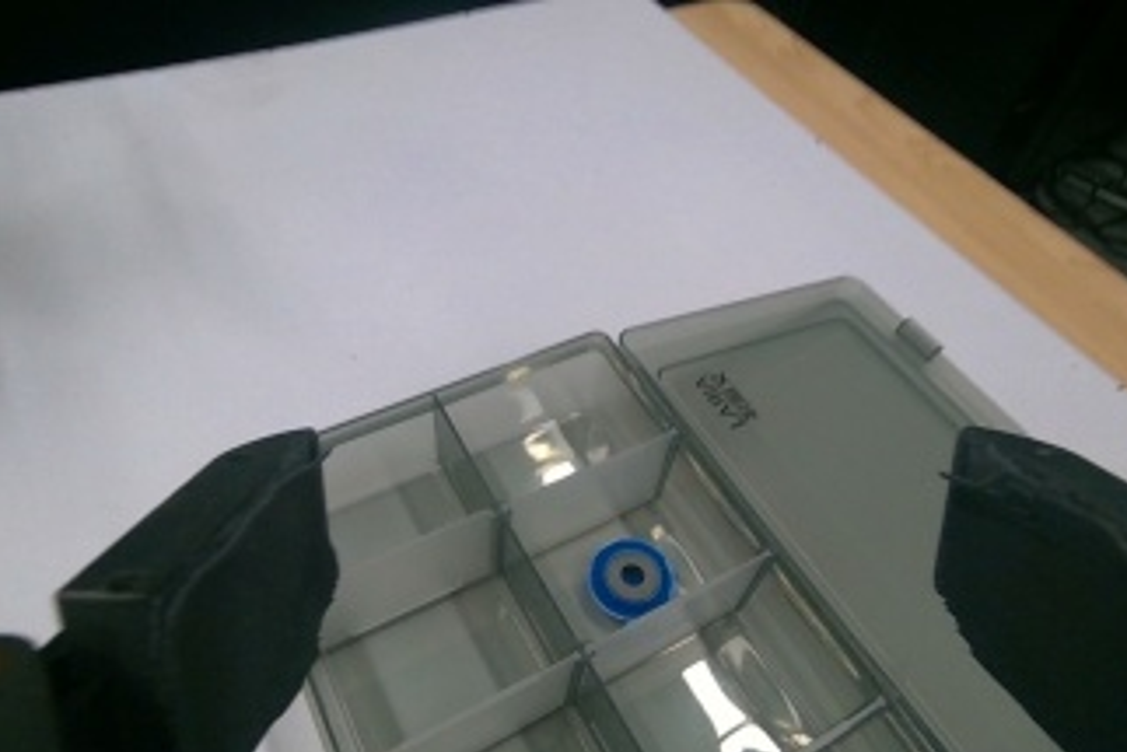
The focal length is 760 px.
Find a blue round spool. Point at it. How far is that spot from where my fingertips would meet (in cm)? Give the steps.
Where the fingertips would meet: at (626, 463), depth ≈ 11.2 cm
Blue round spool: at (631, 575), depth ≈ 25.6 cm
Forward = object depth - fingertip depth = 25.6 - 11.2 = 14.4 cm
Right of the fingertips ≈ 1.3 cm
Down from the fingertips ≈ 4.6 cm
Distance = √(forward² + right² + down²) = √(14.4² + 1.3² + 4.6²) = 15.2 cm
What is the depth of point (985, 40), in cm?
128.5
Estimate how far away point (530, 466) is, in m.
0.28
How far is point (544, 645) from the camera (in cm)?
23.7
